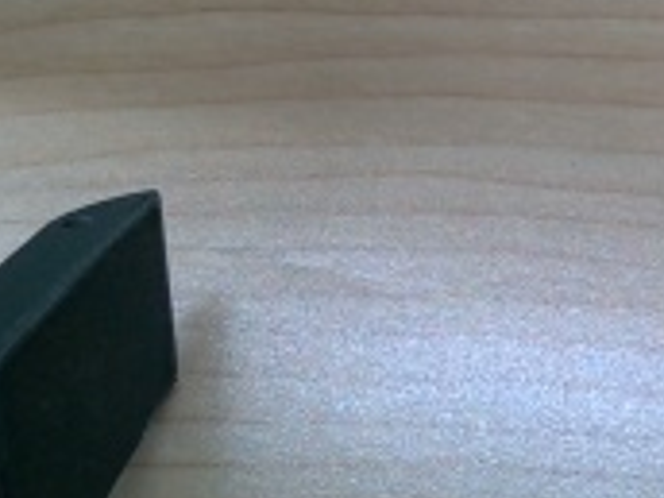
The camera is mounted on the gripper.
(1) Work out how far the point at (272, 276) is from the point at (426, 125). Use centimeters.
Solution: 3.0 cm.
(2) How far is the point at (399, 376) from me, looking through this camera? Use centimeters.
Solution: 10.2 cm.
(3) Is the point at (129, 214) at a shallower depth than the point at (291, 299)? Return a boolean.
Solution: True
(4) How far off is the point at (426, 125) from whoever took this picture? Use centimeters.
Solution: 11.7 cm.
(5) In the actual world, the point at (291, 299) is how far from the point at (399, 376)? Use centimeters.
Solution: 1.7 cm.
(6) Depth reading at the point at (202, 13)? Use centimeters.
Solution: 12.9 cm.
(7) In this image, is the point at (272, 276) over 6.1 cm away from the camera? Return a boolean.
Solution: True
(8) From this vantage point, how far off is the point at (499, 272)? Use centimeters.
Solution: 10.6 cm.
